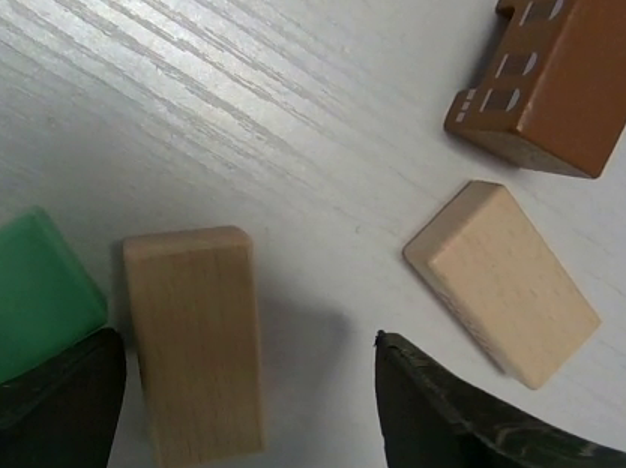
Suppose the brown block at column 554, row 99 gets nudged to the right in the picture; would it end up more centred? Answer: no
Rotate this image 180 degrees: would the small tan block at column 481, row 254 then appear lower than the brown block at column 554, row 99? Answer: no
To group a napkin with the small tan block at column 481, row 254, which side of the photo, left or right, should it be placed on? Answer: right
